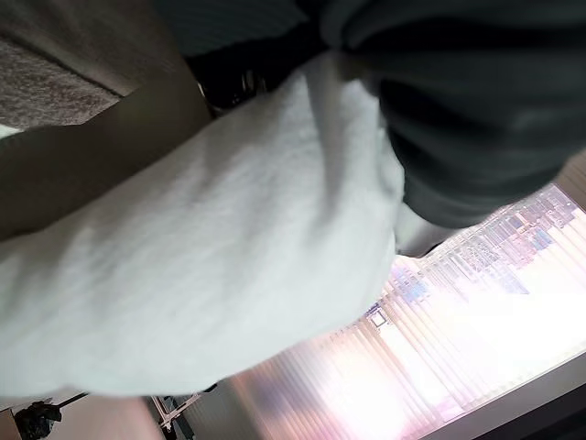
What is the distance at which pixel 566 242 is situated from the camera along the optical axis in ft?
3.71

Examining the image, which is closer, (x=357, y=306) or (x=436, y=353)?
(x=357, y=306)

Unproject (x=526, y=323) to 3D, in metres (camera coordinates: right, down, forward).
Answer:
(0.932, 0.355, 1.176)

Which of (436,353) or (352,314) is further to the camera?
(436,353)

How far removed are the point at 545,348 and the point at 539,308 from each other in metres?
0.16

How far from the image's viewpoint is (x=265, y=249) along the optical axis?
0.07m

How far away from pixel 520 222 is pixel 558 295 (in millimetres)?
318

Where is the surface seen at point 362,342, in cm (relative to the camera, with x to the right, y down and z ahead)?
(34.1, 57.6, 156.0)

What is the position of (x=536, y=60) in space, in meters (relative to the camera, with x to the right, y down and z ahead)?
(0.065, -0.048, 0.078)

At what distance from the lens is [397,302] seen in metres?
1.48

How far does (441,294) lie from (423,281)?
0.10 metres

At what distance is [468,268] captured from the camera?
131.5 centimetres

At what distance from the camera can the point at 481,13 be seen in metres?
0.08

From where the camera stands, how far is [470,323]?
129.0cm

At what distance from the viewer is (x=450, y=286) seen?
135.1cm

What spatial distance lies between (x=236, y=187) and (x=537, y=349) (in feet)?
4.99

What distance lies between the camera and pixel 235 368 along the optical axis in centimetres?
9.5

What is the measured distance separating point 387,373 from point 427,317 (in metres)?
0.36

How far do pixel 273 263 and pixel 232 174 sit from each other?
2.5cm

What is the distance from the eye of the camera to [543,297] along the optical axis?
115.5 cm

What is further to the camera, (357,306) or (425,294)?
(425,294)
